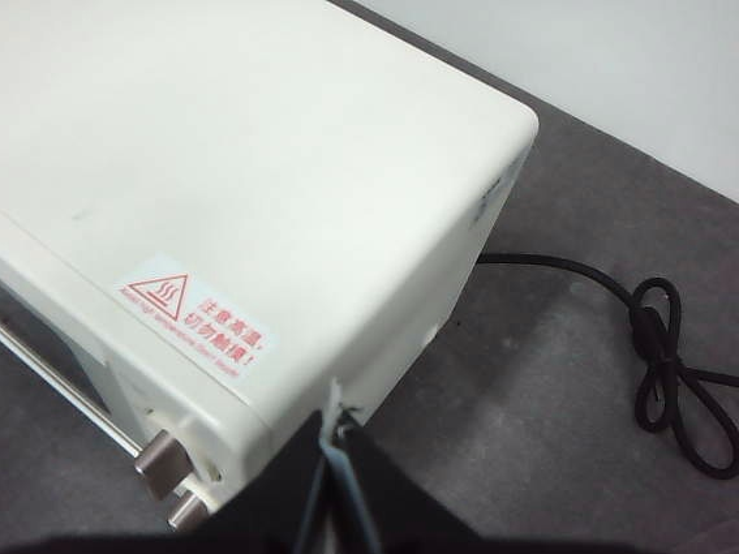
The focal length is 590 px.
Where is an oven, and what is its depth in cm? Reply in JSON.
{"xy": [166, 158], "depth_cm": 22.5}
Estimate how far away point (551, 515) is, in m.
0.37
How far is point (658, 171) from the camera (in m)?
0.56
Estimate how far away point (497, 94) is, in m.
0.26
